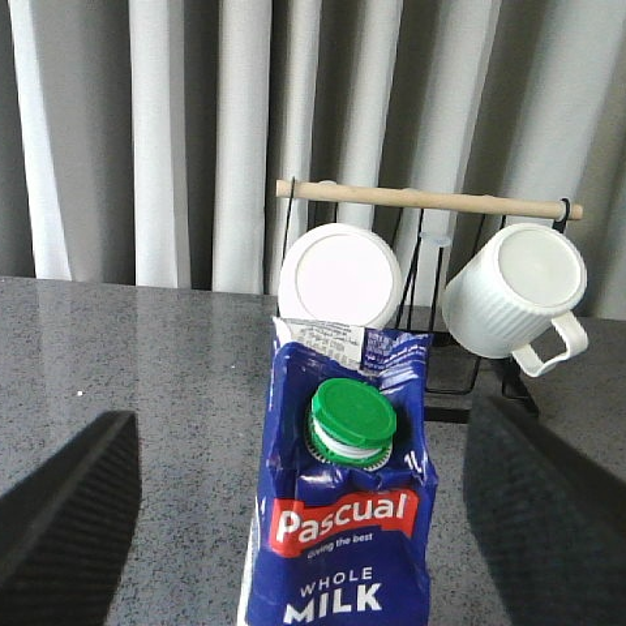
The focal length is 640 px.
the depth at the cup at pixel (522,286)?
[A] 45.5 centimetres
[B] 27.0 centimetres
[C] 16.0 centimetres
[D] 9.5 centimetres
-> A
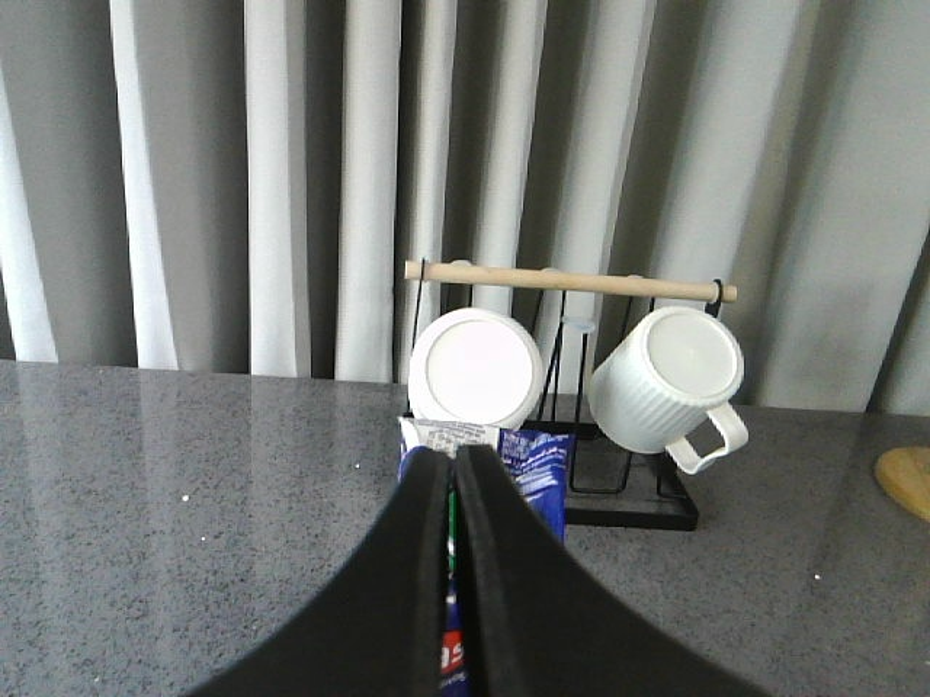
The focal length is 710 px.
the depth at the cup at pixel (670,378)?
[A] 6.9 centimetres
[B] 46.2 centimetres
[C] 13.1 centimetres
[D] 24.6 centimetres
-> B
